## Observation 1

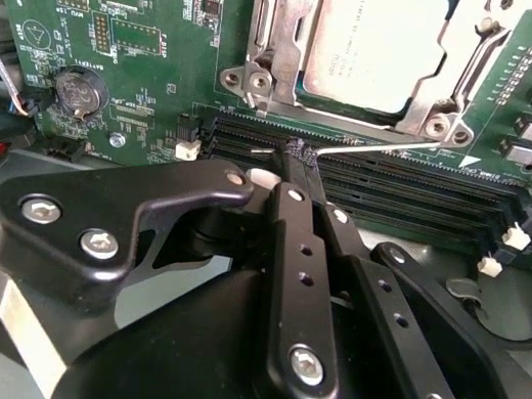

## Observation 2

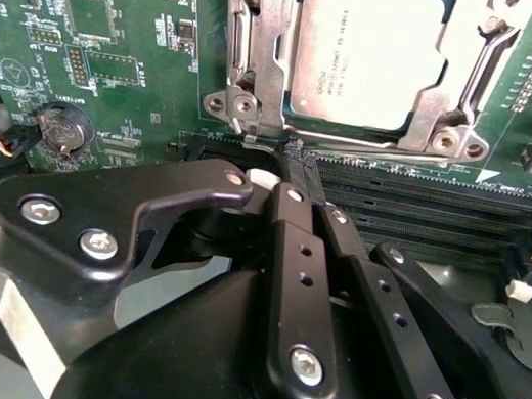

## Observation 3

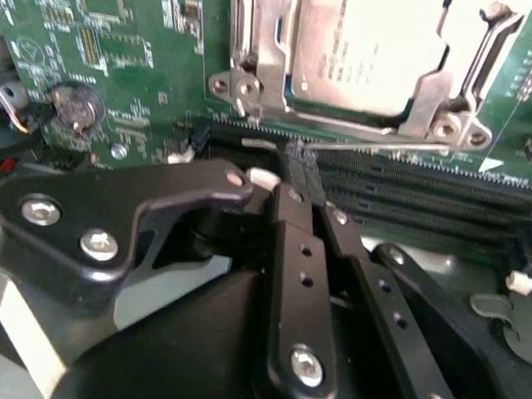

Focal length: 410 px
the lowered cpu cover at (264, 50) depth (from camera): 13.2 cm
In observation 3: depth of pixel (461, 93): 12.8 cm
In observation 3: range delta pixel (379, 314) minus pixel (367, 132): -6.3 cm
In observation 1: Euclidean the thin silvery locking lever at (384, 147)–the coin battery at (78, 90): 13.4 cm
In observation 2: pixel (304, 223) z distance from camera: 11.1 cm
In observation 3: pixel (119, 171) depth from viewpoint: 9.2 cm
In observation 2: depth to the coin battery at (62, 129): 16.7 cm
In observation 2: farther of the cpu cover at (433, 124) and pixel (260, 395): the cpu cover at (433, 124)
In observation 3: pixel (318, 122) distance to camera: 14.7 cm
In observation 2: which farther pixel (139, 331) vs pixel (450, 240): pixel (450, 240)
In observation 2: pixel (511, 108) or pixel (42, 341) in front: pixel (42, 341)
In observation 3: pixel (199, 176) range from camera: 10.6 cm
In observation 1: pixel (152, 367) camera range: 5.9 cm
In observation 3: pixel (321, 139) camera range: 15.7 cm
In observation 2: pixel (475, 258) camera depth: 17.5 cm
